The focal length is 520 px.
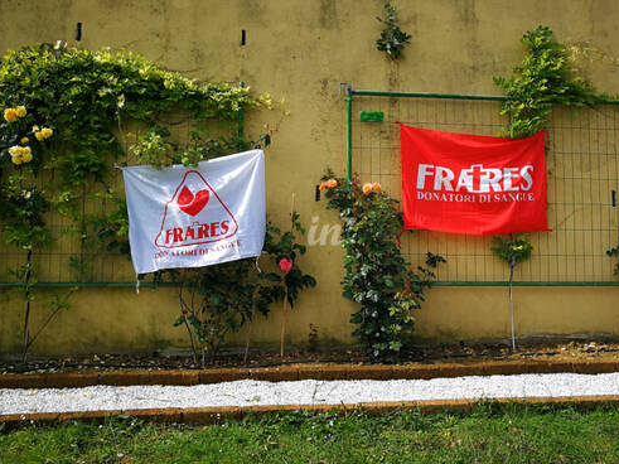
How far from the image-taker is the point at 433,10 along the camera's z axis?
5129 mm

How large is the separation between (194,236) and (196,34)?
6.61ft

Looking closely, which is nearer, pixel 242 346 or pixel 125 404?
pixel 125 404

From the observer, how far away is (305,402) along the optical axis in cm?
342

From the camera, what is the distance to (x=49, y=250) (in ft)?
15.7

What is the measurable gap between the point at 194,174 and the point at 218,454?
2419 millimetres

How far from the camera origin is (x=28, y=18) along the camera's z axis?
16.3 ft

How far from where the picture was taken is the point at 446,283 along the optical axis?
484cm

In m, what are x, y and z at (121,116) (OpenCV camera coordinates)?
(-1.71, -1.05, 4.82)

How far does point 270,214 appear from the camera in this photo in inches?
192

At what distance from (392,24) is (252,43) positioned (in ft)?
4.49

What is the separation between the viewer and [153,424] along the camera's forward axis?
10.6 feet

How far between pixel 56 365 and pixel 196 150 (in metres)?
2.21

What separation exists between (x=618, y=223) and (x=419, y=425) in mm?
3349

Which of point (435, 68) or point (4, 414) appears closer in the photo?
point (4, 414)

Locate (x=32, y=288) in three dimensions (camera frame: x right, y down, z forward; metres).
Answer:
(-2.41, 0.49, 4.63)

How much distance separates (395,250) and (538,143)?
1.89 metres

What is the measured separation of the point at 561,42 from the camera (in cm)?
519

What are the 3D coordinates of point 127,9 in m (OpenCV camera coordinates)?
(-1.73, -2.12, 5.03)

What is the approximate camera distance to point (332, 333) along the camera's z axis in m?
4.82
